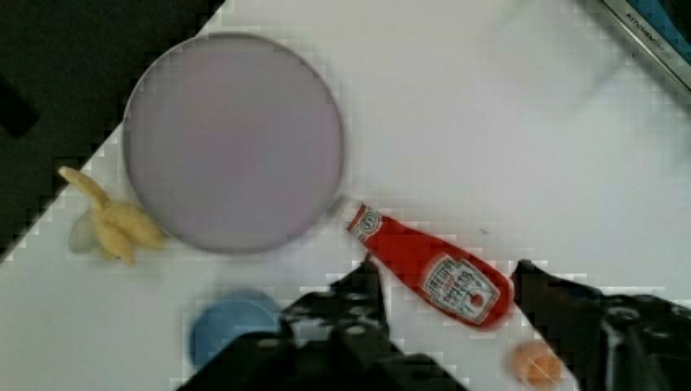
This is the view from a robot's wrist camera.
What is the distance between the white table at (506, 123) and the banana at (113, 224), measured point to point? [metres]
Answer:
0.451
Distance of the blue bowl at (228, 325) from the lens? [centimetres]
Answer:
54.8
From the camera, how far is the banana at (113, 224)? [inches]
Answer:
21.1
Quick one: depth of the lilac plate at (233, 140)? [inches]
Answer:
22.1
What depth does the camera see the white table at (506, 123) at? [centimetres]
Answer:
59.0
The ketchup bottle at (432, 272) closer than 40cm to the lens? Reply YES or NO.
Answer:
NO.
